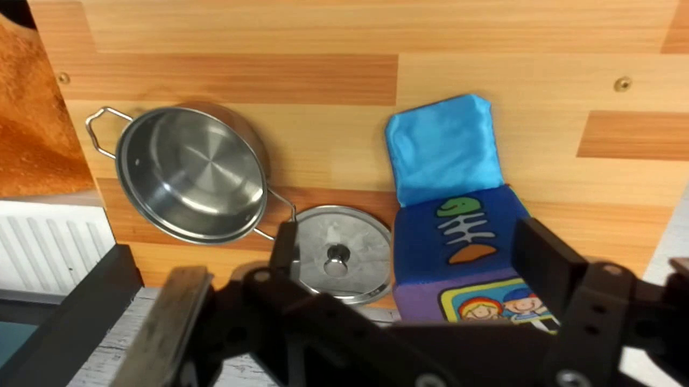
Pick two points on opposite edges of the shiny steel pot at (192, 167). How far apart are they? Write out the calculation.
Actual size: about 10.2 cm
Edges: (135, 207), (253, 130)
Apparent size = sqrt((253 - 135)^2 + (207 - 130)^2) = 141 px
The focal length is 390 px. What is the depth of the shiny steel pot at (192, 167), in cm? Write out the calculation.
Distance = focal length * actual size / apparent size = 390 * 10.2 / 141 = 28.2 cm
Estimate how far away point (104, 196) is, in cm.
32.2
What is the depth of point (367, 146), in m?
0.27
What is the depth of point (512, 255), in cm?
16.5
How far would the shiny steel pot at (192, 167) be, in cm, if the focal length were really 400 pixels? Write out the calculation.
Distance = focal length * actual size / apparent size = 400 * 10.2 / 141 = 28.9 cm
